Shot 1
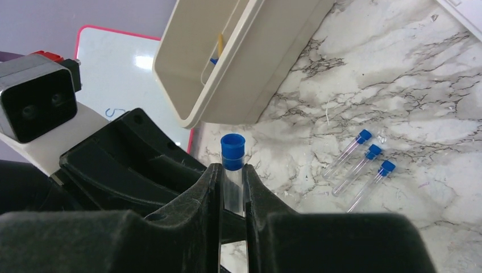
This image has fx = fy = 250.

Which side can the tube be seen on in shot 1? right
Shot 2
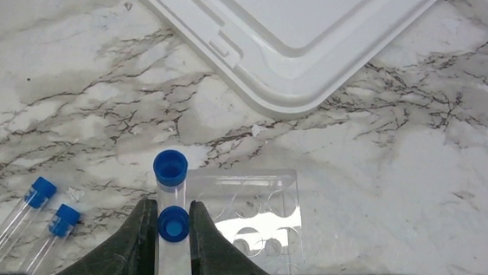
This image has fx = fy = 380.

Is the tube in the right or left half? left
